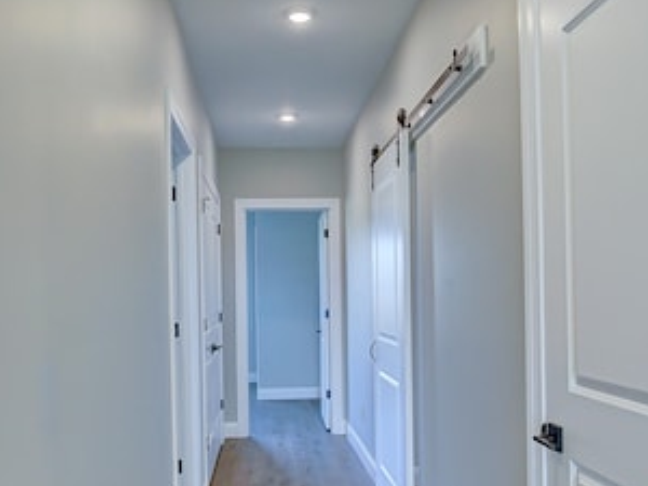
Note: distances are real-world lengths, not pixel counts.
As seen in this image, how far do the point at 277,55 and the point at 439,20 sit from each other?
3.97ft

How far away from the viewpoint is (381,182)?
147 inches

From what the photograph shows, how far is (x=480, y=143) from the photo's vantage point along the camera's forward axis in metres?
2.17

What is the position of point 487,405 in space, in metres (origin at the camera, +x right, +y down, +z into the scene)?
(0.54, 0.54, 2.08)

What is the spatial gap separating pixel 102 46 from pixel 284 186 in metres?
4.06

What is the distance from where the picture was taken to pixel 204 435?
12.4ft

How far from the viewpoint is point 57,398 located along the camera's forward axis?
1.17 meters

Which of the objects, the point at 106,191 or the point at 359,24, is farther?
the point at 359,24

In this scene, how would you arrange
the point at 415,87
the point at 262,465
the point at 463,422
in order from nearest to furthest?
1. the point at 463,422
2. the point at 415,87
3. the point at 262,465

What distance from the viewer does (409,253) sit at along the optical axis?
9.97ft

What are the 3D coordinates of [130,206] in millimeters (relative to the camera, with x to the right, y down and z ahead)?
(-601, -108, 1978)

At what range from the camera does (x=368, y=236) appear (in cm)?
421

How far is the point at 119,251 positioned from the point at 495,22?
1336 millimetres

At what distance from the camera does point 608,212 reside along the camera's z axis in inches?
54.6

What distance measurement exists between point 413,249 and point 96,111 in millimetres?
1813

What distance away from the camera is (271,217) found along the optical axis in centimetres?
831

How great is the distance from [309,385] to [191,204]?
16.4 ft

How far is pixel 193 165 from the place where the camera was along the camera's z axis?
356 centimetres

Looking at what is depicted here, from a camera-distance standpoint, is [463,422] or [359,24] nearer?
[463,422]

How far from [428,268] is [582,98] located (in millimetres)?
1448

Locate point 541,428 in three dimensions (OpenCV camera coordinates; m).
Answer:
(0.56, 0.48, 1.63)

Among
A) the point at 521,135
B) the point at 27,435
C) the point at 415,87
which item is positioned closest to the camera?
the point at 27,435
